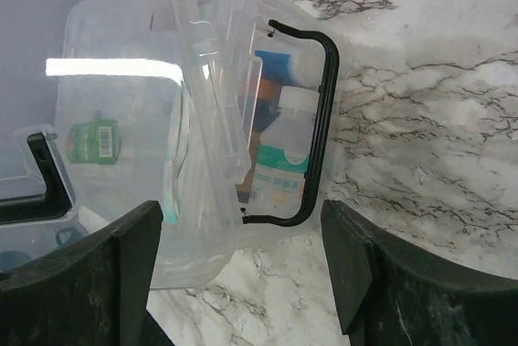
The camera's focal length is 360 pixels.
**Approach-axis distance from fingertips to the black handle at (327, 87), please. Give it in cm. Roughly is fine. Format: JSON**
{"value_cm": 7}

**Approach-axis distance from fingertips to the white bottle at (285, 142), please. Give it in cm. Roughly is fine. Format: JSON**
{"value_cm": 9}

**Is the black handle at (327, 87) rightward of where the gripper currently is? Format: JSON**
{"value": true}

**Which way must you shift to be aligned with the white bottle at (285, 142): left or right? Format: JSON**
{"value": "right"}

